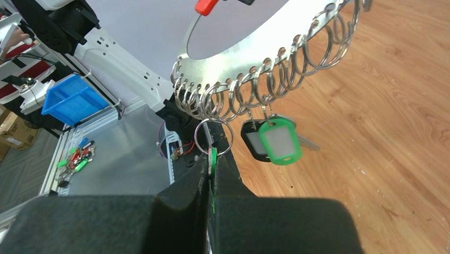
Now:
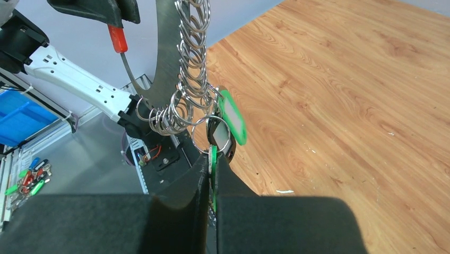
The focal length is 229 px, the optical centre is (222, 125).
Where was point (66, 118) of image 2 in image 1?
[115, 105]
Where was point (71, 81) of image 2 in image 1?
[119, 67]
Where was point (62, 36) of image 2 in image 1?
[121, 28]
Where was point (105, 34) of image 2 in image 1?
[159, 29]
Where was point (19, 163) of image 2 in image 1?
[72, 140]
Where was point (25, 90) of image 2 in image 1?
[85, 75]
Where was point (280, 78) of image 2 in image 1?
[332, 86]
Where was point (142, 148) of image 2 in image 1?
[177, 142]
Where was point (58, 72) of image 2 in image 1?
[109, 55]
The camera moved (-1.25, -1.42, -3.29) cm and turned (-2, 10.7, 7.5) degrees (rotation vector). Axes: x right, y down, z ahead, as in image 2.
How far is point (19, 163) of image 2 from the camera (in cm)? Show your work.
Match in image 1: (72, 140)
Lens distortion: small
Corrected for the turn = (72, 140) rotated by (2, -10.7, -7.5) degrees = (6, 159)
Parallax in x = 6 − 19 = -13 px
Pixels from centre = 6 − 222 = -216 px
Depth = (focal length × move right − pixels from centre × move ahead) / parallax = (229 × (-1.25) − (-216) × (-3.29)) / (-13) = (-286.25 − 710.64) / (-13) = -996.89 / (-13) = 76.7 cm
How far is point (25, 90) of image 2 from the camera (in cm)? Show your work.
Match in image 1: (85, 75)
Lens distortion: small
Corrected for the turn = (85, 75) rotated by (2, -10.7, -7.5) degrees = (10, 83)
Parallax in x = 10 − 25 = -15 px
Pixels from centre = 10 − 222 = -212 px
Depth = (focal length × move right − pixels from centre × move ahead) / parallax = (229 × (-1.25) − (-212) × (-3.29)) / (-15) = (-286.25 − 697.48) / (-15) = -983.73 / (-15) = 65.6 cm
